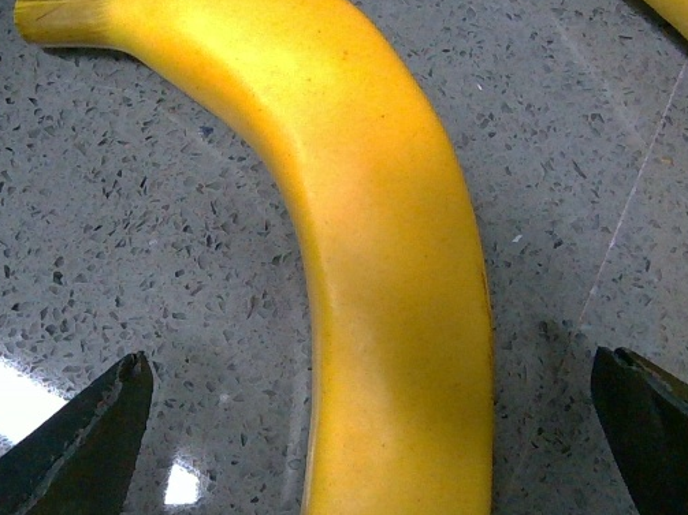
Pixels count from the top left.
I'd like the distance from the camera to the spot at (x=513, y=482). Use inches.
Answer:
5.3 in
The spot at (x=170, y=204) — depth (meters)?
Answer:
0.133 m
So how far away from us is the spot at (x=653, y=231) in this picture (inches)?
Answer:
6.1 in
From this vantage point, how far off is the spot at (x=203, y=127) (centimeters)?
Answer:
13.8 cm
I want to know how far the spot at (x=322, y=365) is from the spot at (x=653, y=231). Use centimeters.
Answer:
10.7 cm
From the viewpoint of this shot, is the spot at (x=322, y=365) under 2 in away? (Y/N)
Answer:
N
